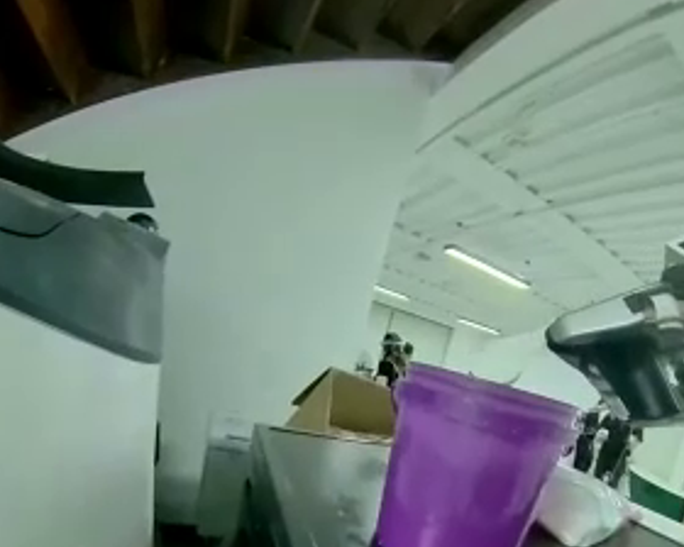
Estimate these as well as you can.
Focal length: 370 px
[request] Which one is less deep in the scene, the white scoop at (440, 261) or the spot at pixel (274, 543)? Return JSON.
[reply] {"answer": null}
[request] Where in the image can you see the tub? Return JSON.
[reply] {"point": [470, 477]}
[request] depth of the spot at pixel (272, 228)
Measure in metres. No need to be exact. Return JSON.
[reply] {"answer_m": 1.6}
